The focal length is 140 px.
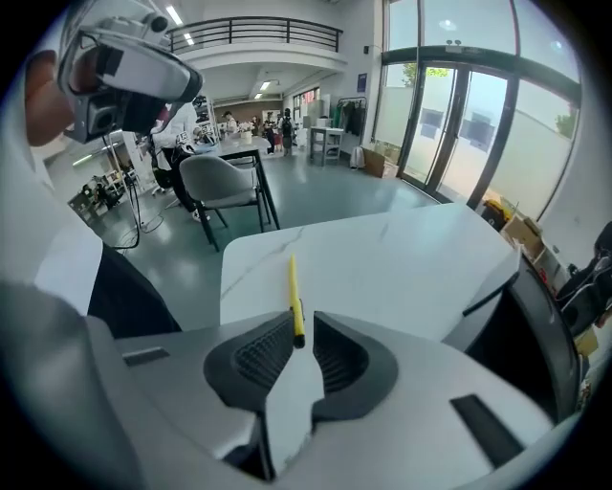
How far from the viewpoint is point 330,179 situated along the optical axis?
2.438 m

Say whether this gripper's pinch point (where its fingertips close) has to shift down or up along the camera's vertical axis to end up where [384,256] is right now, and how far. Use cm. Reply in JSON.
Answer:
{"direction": "up", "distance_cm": 3.2}

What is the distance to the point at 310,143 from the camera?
3.177 metres

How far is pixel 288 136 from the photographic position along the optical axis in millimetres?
3893

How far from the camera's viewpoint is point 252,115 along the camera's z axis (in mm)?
3894

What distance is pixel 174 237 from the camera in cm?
132.2

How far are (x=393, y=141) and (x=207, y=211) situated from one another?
12.060ft

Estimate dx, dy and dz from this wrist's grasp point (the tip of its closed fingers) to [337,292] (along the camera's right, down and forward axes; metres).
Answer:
(0.041, 0.001, 0.039)

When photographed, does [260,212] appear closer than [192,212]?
Yes

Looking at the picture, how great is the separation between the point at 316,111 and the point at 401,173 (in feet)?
9.871

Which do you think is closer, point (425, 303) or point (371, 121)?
point (425, 303)

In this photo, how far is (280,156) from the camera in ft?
12.140

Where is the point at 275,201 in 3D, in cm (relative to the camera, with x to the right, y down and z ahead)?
(-39.4, -54.6, 189.6)

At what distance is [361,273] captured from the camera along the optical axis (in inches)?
6.41

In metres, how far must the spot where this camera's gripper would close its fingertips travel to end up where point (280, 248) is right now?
0.097

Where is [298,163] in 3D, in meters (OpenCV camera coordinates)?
(-0.144, -1.852, 3.155)

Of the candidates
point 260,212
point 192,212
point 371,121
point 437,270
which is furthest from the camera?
point 371,121

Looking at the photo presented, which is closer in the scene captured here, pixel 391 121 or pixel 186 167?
pixel 186 167

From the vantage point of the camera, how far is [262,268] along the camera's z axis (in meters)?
0.165

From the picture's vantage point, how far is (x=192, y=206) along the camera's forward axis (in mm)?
1375

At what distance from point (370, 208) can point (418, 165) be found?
1.707m

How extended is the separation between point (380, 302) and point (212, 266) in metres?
1.281

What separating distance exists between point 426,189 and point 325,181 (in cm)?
195.8

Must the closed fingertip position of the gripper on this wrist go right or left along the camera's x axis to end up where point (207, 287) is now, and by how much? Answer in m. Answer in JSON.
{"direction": "left", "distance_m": 0.741}

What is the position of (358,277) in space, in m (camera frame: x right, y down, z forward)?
(0.062, 0.041, 0.159)

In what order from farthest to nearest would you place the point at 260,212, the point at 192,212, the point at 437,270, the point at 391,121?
1. the point at 391,121
2. the point at 192,212
3. the point at 260,212
4. the point at 437,270

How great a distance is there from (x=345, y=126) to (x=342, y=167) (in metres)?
1.046
